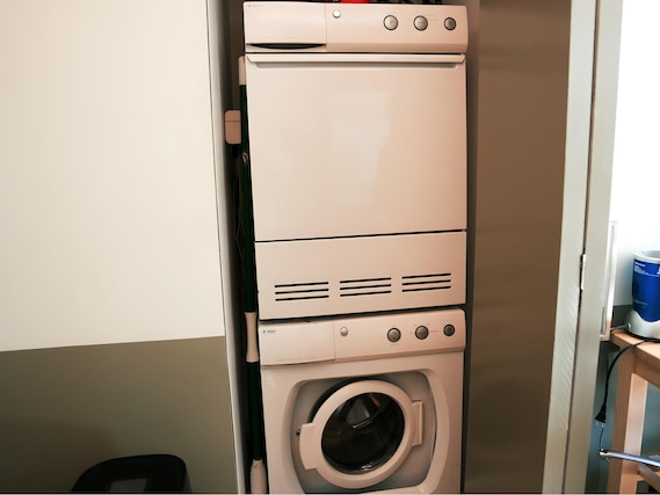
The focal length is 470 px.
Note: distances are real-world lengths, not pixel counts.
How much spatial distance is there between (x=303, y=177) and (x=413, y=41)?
20.6 inches

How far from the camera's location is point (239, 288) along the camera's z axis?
68.6 inches

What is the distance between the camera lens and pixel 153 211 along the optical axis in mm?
1212

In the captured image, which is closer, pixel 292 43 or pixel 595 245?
pixel 595 245

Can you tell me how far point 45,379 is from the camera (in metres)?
1.24

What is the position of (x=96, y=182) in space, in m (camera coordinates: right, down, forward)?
(-0.58, -0.16, 1.19)

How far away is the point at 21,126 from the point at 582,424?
1531 mm

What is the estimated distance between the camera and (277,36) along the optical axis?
1.34 m

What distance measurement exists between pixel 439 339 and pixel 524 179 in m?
0.61

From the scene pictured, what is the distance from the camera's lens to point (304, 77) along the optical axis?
1376 mm

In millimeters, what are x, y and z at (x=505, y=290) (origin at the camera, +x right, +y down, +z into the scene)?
(497, 122, 1310)

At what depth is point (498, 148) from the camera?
1.32 meters

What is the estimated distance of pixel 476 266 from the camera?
150cm

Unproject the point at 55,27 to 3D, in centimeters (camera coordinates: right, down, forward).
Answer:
(-64, -52, 112)

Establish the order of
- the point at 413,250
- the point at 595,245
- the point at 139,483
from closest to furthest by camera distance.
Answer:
1. the point at 595,245
2. the point at 139,483
3. the point at 413,250

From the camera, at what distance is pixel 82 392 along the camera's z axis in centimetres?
126

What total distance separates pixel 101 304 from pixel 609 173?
1.27 metres

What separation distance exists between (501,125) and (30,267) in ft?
4.25

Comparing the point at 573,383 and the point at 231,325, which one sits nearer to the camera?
the point at 573,383

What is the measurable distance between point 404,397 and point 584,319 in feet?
2.33

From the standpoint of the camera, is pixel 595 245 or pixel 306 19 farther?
pixel 306 19

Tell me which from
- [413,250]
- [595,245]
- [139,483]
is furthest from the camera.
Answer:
[413,250]

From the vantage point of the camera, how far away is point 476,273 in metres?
1.50
